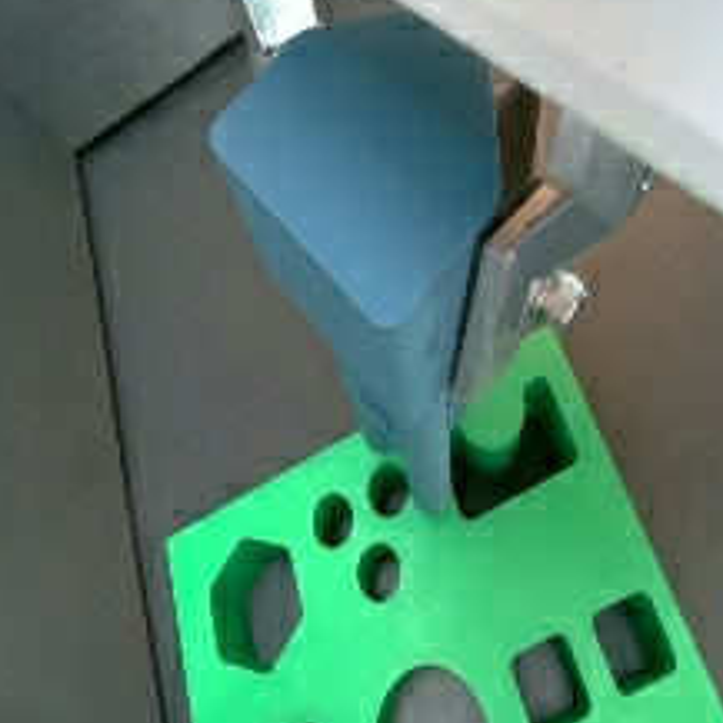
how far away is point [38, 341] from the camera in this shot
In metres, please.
Point [38, 341] sits about 0.365 metres away.
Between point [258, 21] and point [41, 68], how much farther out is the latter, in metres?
It's 0.307 metres deeper.
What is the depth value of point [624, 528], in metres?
0.244 metres or so.
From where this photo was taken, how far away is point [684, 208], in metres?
0.337 metres from the camera.
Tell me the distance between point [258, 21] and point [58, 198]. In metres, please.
Approximately 0.372 metres.
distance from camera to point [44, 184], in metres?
0.430 metres from the camera.
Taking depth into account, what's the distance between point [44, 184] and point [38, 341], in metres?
Somewhere around 0.124 metres.
